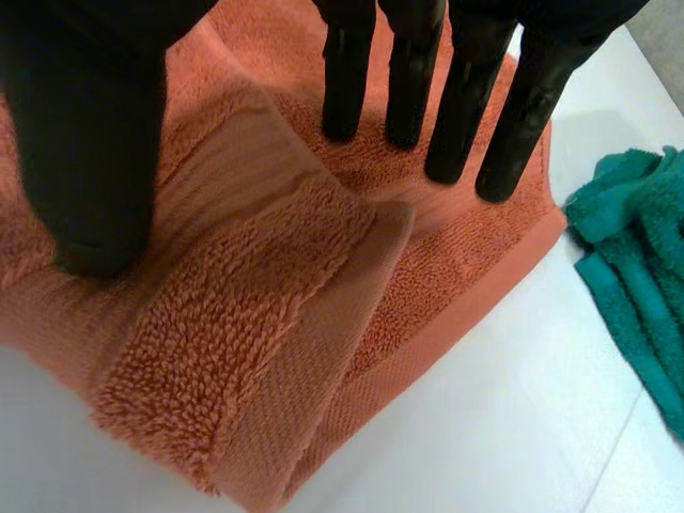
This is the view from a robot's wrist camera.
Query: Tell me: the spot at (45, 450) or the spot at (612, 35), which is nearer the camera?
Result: the spot at (45, 450)
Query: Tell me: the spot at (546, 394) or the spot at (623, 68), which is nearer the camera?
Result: the spot at (546, 394)
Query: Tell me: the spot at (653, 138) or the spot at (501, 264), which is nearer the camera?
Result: the spot at (501, 264)
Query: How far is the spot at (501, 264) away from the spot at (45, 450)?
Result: It comes to 19.3 cm.
